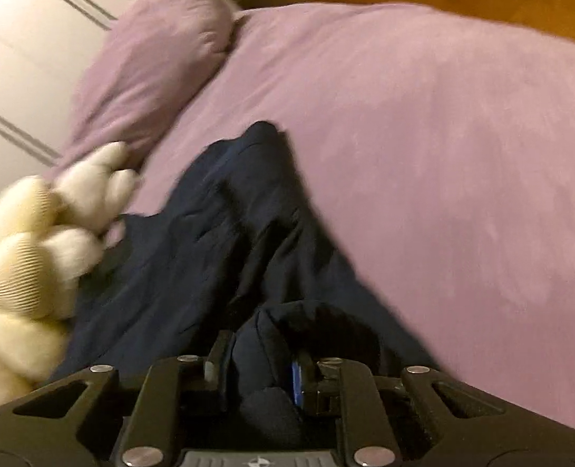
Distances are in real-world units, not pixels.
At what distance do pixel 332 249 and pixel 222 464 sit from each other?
234 millimetres

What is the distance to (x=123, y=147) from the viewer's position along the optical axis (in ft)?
2.460

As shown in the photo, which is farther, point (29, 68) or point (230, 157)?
point (29, 68)

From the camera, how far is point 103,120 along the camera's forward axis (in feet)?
2.500

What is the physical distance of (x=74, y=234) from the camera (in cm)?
64.4

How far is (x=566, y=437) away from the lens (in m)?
0.052

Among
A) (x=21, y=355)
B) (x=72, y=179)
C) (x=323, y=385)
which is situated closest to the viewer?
(x=323, y=385)

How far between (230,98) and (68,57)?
5.405 feet

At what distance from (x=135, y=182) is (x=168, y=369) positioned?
712 millimetres

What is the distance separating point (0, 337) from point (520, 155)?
82.2 cm

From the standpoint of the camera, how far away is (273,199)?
0.321 m

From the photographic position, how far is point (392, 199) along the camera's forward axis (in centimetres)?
28.1

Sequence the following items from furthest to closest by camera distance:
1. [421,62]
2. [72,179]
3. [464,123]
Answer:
1. [72,179]
2. [421,62]
3. [464,123]

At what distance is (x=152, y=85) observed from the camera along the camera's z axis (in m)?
0.719

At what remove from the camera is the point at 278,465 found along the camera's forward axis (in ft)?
0.178

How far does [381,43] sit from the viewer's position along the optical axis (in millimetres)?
395

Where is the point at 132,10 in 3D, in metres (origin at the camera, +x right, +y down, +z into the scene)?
(-0.328, -0.494, 0.708)

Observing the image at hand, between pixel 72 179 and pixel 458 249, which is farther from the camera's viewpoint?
pixel 72 179

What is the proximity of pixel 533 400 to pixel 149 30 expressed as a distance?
0.843 metres

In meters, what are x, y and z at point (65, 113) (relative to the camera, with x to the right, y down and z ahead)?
(-1.186, -0.664, 1.799)

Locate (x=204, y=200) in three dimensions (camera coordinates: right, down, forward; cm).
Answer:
(-8.3, -3.4, 38.6)

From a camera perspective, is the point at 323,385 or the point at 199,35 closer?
the point at 323,385

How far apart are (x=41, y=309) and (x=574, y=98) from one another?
0.767m
